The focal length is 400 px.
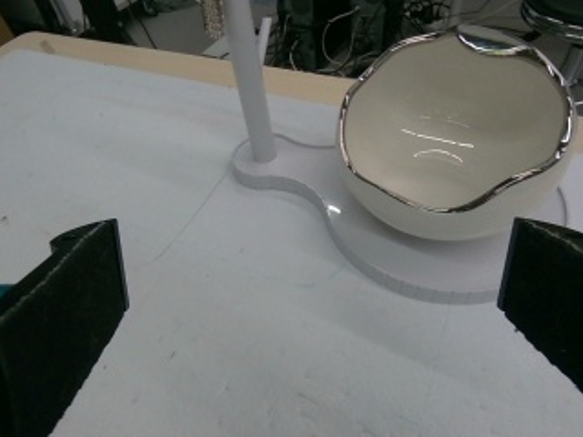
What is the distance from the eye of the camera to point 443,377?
0.228 meters

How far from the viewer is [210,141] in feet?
1.260

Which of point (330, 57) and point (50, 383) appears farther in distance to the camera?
point (330, 57)

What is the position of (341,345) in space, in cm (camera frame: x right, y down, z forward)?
(3.0, 7.8, 24.5)

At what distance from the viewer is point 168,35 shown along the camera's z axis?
2.032 metres

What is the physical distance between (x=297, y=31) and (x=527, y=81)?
149.6 cm

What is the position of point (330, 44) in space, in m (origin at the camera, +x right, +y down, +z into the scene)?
(0.161, -0.724, 1.656)

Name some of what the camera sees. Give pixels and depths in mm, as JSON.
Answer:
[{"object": "bowl", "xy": [452, 137], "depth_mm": 294}]

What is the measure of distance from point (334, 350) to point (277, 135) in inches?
7.77

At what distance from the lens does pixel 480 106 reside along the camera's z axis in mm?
275

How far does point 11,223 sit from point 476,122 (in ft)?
1.275

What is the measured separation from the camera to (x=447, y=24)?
5.267ft

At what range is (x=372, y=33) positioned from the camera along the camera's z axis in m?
1.595

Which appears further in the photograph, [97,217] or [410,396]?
[97,217]

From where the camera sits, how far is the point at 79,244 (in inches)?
2.82

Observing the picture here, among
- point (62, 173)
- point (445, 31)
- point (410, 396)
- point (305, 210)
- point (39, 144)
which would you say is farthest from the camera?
point (39, 144)

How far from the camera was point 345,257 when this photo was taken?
28.6 centimetres

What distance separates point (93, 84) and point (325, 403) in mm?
458
